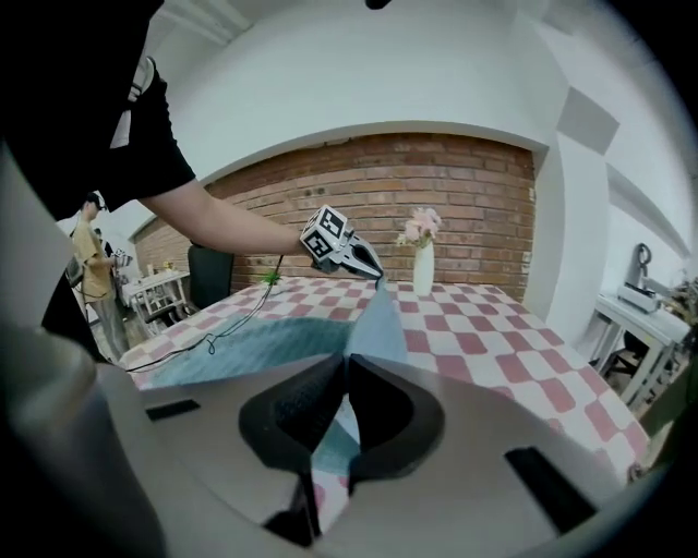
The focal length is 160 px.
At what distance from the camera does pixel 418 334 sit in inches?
15.25

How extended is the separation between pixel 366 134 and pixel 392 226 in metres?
0.423

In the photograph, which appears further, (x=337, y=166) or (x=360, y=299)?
(x=337, y=166)

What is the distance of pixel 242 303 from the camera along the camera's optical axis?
1.949ft

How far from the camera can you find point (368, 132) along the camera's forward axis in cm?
56.2

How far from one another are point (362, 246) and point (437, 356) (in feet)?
0.983

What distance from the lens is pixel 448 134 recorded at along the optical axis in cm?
53.6

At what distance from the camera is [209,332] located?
1.297 ft

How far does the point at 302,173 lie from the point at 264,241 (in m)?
0.627

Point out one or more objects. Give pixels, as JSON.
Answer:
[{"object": "towel", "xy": [372, 327]}]

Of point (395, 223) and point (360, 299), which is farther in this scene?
point (395, 223)

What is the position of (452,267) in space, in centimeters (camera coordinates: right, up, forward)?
(47.7, 3.8, 70.3)

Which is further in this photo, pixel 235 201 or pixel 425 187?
pixel 235 201

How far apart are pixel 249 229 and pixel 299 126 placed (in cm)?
61.2

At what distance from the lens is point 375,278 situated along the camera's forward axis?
0.375m

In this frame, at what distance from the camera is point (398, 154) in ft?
2.046

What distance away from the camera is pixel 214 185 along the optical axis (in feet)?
2.954

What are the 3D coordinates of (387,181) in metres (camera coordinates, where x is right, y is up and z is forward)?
(0.167, 0.423, 0.672)
